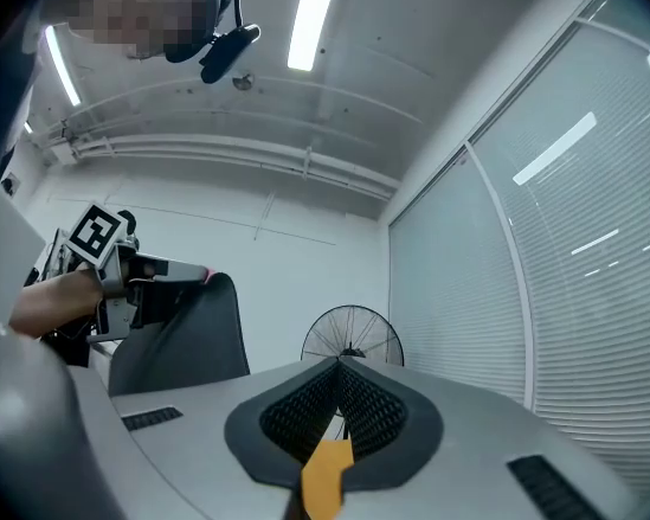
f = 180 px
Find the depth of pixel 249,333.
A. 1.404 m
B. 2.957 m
A
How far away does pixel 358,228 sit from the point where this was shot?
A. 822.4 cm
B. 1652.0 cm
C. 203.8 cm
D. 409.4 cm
C
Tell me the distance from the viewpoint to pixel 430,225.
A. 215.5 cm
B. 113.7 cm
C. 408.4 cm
B
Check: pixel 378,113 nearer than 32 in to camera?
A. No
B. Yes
A
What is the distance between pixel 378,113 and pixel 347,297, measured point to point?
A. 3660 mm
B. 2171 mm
B
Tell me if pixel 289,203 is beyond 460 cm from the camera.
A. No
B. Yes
A
